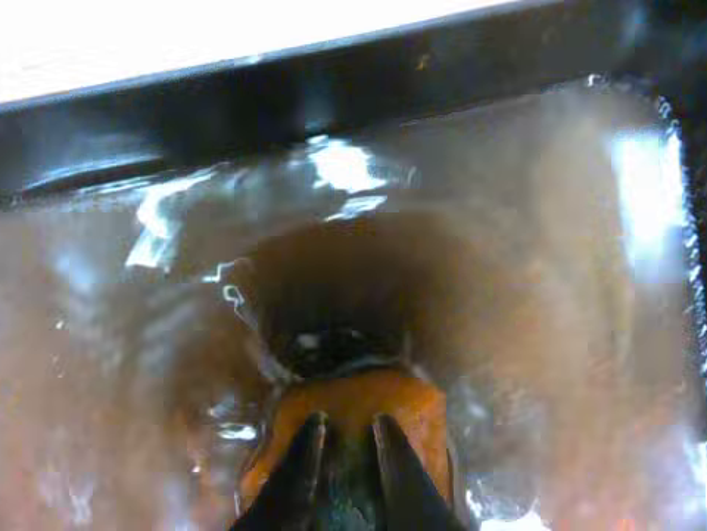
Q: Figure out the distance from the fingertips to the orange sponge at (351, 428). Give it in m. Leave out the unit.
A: 0.006
